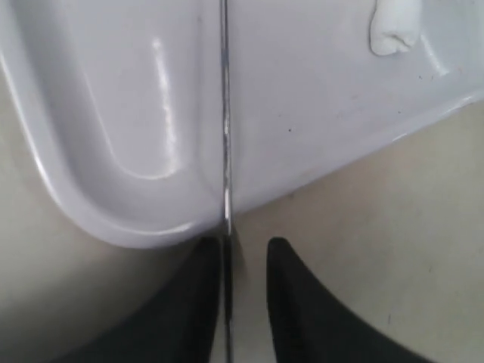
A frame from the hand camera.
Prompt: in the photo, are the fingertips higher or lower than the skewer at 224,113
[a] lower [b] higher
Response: [a]

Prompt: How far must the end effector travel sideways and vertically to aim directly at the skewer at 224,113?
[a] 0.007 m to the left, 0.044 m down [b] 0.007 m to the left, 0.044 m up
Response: [b]

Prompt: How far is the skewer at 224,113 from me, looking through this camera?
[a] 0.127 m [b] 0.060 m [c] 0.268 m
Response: [a]

